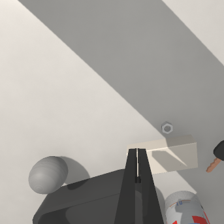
Question: fingers to the ball at (47, 175) how far
[mm] Number only.
Answer: 110

Question: how much do we shift the wrist sideways to center the fingers on the box at (169, 153)
[mm] Number only. Positive means right.
Answer: +39

Question: Robot, is the tray at (88, 211) under 100 millimetres from your finger tips?
Answer: nope

Question: Could you estimate how far the key at (223, 153) is from the fingertips of the gripper? [mm] Number only.
Answer: 131

Question: left/right distance from the fingertips to the nut at (168, 129)
[mm] Number only. Count right as positive.
Answer: +41

Question: Moving forward 100 millimetres along where it's aimed, does the hand stay short of the nut at (168, 129)?
Answer: nope

Question: To center the gripper's aim on the box at (169, 153), which vertical direction in the camera picture?
Answer: down

Question: How much farther forward along the gripper's pointing direction is the box at (169, 153) than the fingertips? [mm] Number only.
Answer: 30

